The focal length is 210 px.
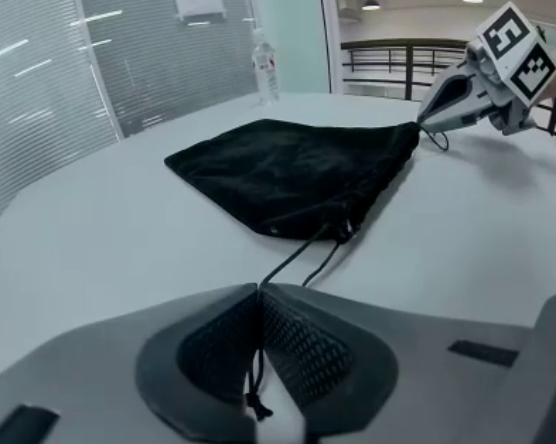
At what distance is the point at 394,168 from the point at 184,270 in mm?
227

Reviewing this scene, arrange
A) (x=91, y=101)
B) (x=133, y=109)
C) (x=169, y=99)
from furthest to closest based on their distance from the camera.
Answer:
(x=169, y=99) > (x=133, y=109) > (x=91, y=101)

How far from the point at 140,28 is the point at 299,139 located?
1204 millimetres

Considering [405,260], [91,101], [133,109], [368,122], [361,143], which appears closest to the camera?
[405,260]

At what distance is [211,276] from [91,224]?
207 mm

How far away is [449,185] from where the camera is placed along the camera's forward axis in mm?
195

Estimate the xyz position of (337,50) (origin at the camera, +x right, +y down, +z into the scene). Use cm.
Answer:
(63.5, -167.2, 166.5)

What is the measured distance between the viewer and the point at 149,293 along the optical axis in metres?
0.148

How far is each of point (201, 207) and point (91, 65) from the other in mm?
1174

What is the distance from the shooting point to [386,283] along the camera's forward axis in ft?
0.446

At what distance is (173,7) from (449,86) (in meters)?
1.386

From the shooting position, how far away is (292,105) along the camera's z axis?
0.543 metres

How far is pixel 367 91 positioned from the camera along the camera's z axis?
7.614 ft

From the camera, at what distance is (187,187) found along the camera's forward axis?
26.2 centimetres

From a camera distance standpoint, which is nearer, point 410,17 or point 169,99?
point 169,99

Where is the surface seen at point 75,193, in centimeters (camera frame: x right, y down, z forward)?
(-38.8, -3.8, 30.9)

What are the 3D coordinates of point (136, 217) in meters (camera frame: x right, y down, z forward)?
(-0.168, -0.001, 0.226)

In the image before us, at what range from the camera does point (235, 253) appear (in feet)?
0.562

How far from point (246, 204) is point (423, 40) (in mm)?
2259

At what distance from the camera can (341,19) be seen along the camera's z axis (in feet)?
11.479

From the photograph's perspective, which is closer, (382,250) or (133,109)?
(382,250)

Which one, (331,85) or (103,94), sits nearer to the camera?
(103,94)

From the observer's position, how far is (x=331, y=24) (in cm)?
149.2
